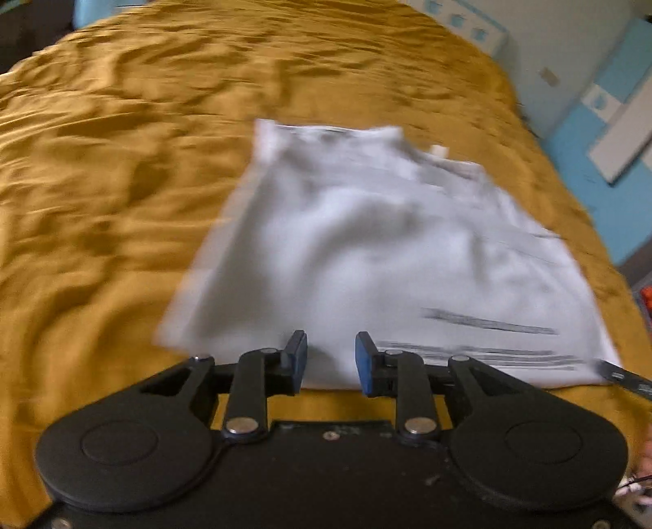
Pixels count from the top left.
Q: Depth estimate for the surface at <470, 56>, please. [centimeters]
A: 115.7 cm.
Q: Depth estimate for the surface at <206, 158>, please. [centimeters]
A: 26.1 cm.
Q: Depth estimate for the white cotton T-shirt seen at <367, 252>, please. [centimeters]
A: 23.6 cm.
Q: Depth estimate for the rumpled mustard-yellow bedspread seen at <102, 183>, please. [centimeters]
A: 18.6 cm.
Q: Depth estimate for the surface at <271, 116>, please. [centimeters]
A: 35.1 cm.
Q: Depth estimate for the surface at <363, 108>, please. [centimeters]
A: 45.0 cm.
